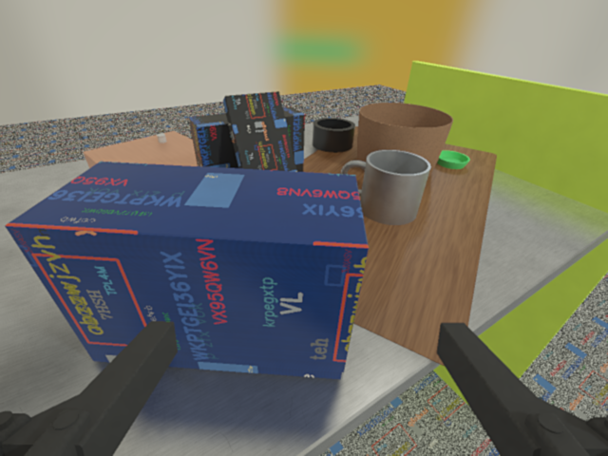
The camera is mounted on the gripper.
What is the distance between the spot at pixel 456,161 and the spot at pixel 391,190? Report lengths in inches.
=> 12.0
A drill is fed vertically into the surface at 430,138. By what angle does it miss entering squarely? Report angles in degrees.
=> 87
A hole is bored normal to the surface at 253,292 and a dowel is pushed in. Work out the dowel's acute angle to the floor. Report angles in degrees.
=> 0
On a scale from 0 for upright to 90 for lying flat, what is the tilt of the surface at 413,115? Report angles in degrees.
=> 3
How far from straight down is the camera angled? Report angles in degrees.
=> 54
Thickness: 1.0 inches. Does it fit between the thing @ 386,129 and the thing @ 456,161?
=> no
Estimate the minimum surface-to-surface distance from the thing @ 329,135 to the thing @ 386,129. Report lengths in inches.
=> 1.2
